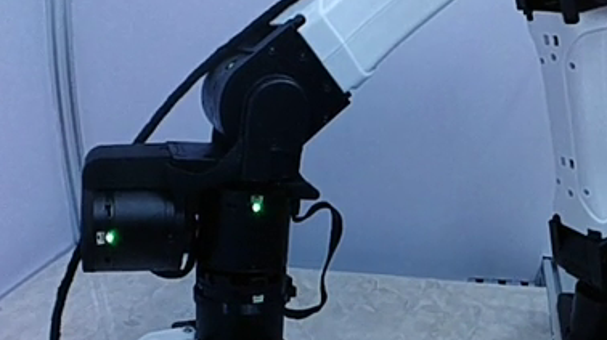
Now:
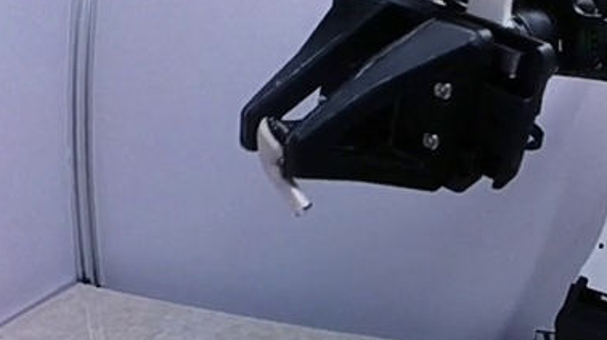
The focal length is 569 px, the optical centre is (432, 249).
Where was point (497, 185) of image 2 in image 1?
moved
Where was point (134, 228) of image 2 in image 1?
hidden
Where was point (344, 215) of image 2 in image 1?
[337, 151]
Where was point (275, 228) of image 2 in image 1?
hidden
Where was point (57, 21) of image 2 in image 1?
out of view
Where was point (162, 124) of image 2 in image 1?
[146, 77]
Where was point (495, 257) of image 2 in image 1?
[495, 183]
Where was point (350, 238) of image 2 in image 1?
[345, 174]
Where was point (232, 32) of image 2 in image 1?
out of view
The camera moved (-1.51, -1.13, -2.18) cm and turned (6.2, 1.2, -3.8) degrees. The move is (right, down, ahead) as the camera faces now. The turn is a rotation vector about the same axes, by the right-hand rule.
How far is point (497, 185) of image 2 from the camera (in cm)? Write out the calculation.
Match in image 1: it moved, so can't triangulate
Depth ≈ 23.7 cm
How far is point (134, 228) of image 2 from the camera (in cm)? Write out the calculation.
Match in image 1: hidden, so can't triangulate
Depth ≈ 82.1 cm
